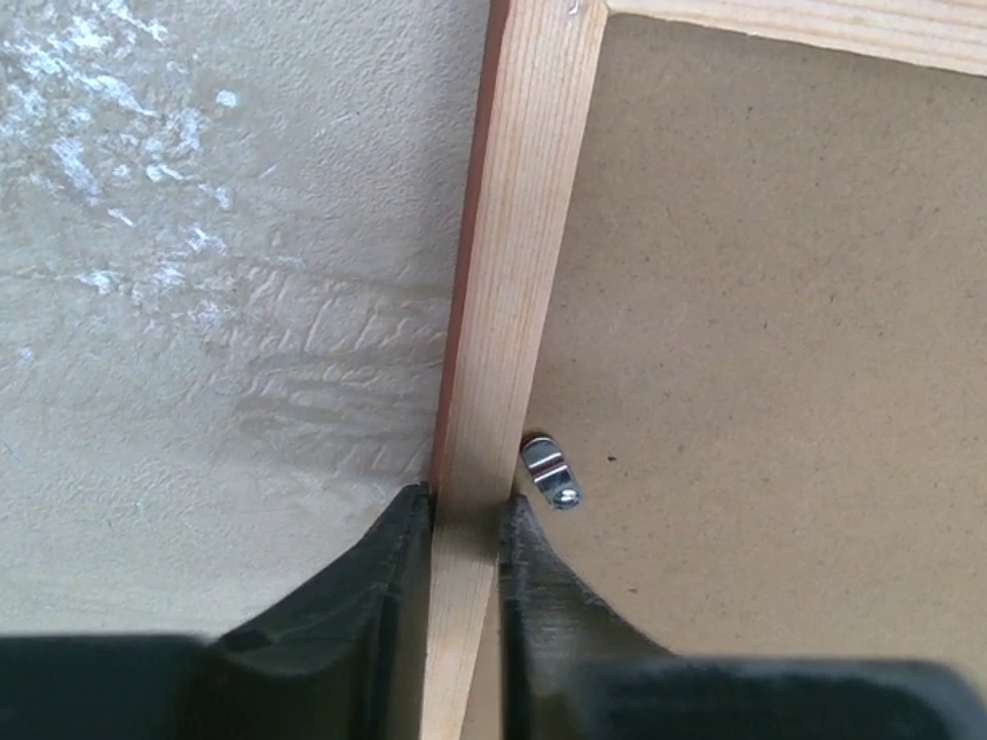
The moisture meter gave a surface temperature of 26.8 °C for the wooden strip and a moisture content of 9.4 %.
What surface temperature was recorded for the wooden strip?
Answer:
The recorded surface temperature of the wooden strip was 26.8 °C.
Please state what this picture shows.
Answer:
The picture shows a close view of dark gripper fingers positioned on either side of a wooden strip, with a small shiny metal piece beside it on a brown panel.
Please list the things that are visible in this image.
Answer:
A wooden frame, a brown panel, a small shiny metal piece, a pale scuffed surface and two dark gripper fingers are visible.
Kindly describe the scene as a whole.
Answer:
A light wooden strip runs from the top to the bottom of the view and meets another strip at the upper right, bordering a plain brown panel on which a small shiny metal piece lies. To the left is a pale, textured surface with whitish marks. Two dark gripper fingers extend from the bottom of the view on either side of the strip.
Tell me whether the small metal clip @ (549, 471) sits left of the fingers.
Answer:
No.
